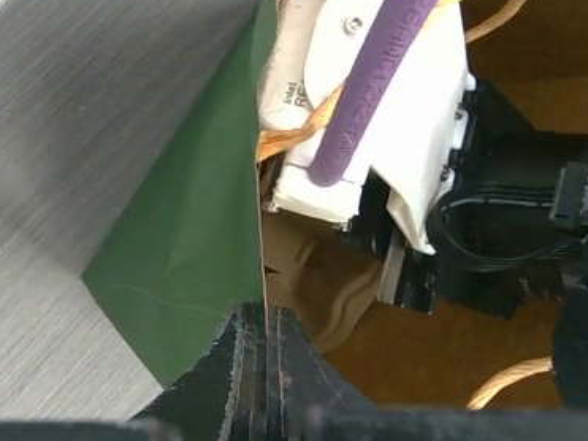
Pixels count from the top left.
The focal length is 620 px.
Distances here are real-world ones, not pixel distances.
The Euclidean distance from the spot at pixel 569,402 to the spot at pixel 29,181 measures 30.0 centimetres.
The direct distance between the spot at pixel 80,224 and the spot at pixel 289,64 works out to 23.5 centimetres.
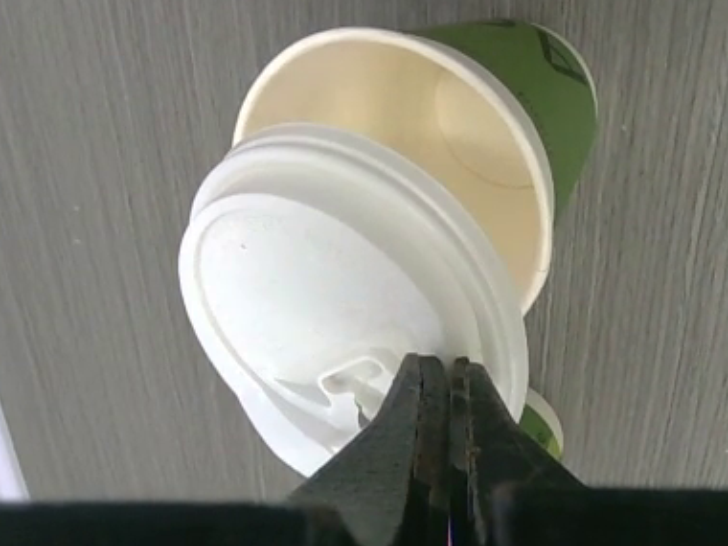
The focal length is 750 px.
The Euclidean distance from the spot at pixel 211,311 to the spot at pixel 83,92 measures 24.1 centimetres.
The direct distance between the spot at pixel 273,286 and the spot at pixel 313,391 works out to 2.7 centimetres.
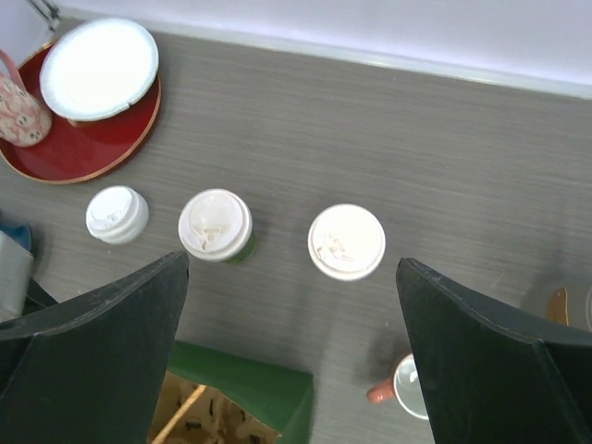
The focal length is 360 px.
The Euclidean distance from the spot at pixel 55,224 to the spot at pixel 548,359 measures 68.4 centimetres.
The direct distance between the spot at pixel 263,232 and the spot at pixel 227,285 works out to 9.4 centimetres.
